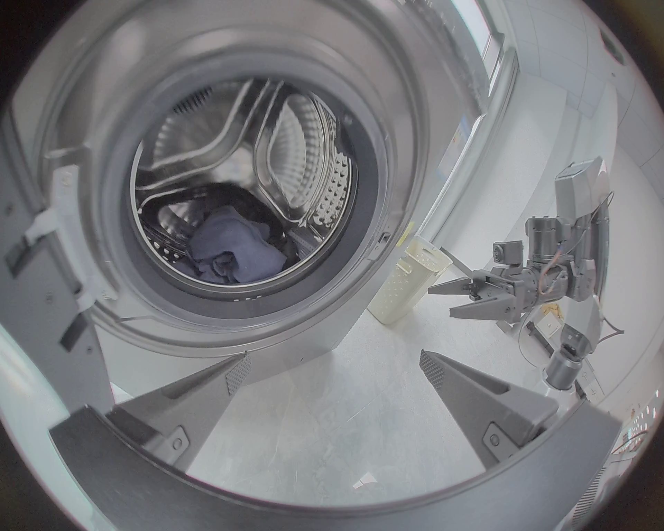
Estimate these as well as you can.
Along the viewing direction, how far away is point (454,191)?

163.0 cm, roughly.

The clothes @ (232,250) or the basket @ (407,279), which one's closer?

The clothes, I think.

Which is the more distant of point (273,359) and point (359,331)?

It's point (359,331).

Work out which of point (368,173) and point (317,309) is closer to the camera.

That's point (368,173).

